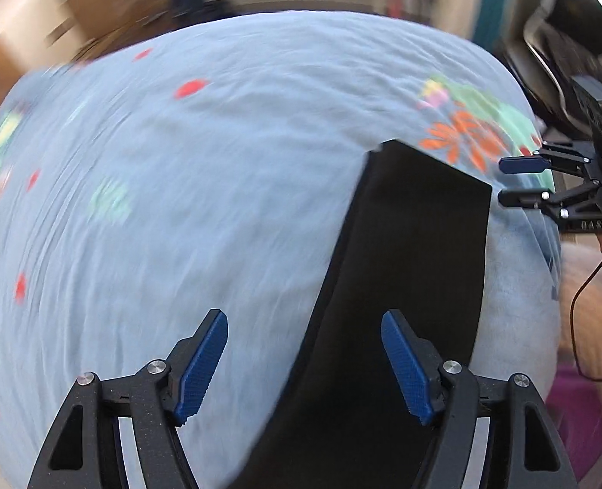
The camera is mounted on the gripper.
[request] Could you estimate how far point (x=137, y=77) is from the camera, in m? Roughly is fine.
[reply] 0.39 metres
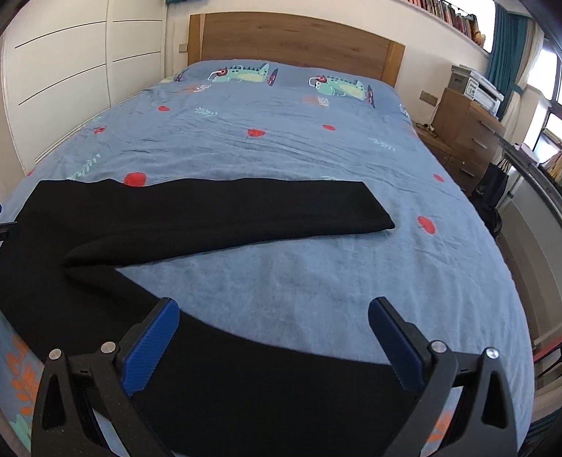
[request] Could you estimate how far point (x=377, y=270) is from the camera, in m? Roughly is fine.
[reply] 0.27 metres
